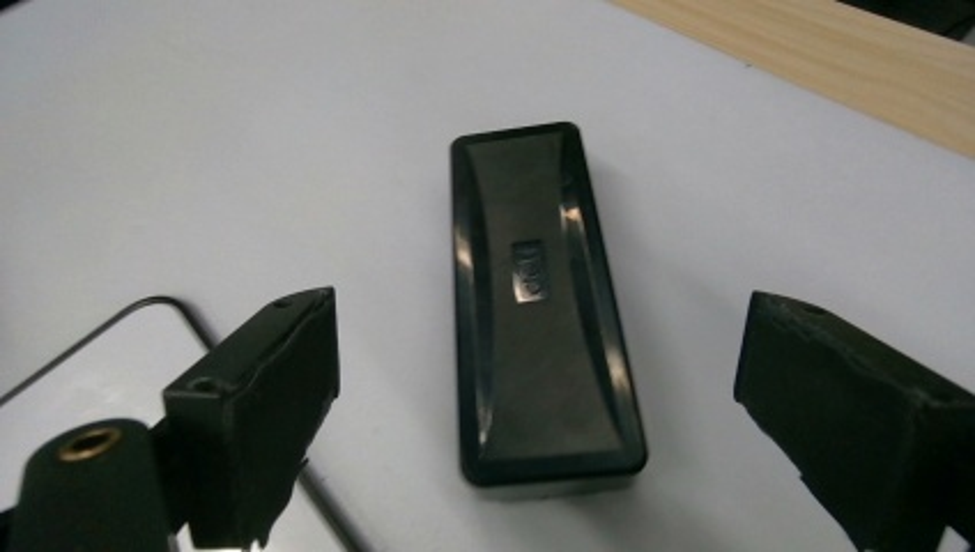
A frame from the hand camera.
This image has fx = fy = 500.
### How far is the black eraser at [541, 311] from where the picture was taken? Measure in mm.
147 mm

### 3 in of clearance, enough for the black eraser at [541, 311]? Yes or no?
yes

